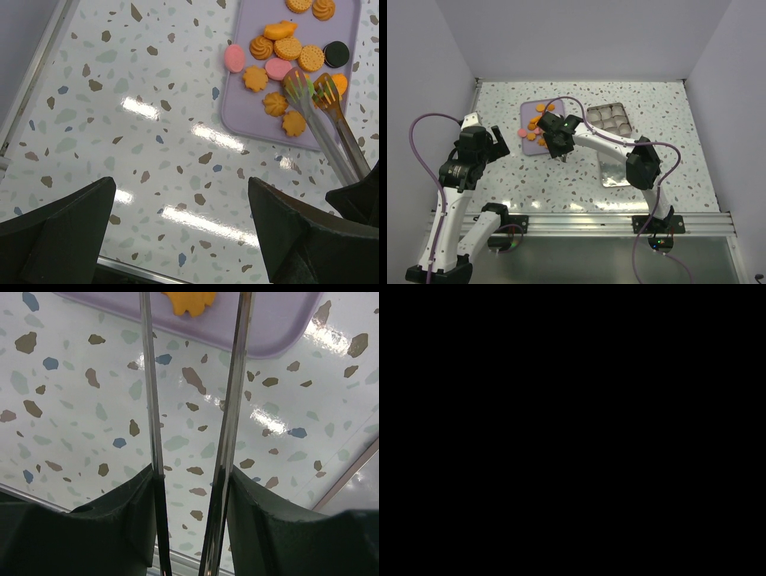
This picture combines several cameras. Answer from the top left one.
distance from fingertips to the lilac tray at column 249, row 112 - 0.271 meters
the cookies at column 288, row 48 separation from fingertips - 0.340 meters
